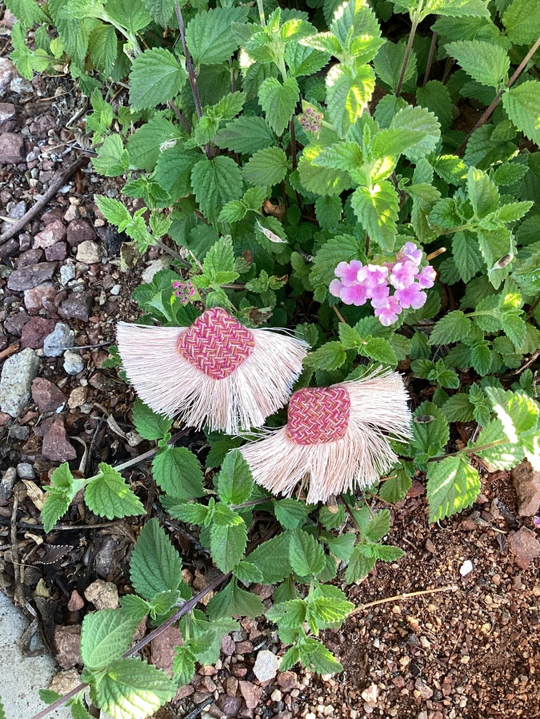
I wonder which is bigger, the fan tassel earring at [211, 371] or the small rock at [30, 276].
Answer:
The fan tassel earring.
Ignore everything else; how wide is the dead stick at [405, 597]?
Answer:
2 millimeters.
Give the 3D distance separating the dead stick at [405, 597] and the small rock at [30, 276].
Answer:
211 millimeters.
What is the true length of the dead stick at [405, 597], not its size in pixels?
Answer:
42 millimeters.
Longest side of the pink lantana flower cluster at [386, 282] — how long?
Answer:
33 millimeters.
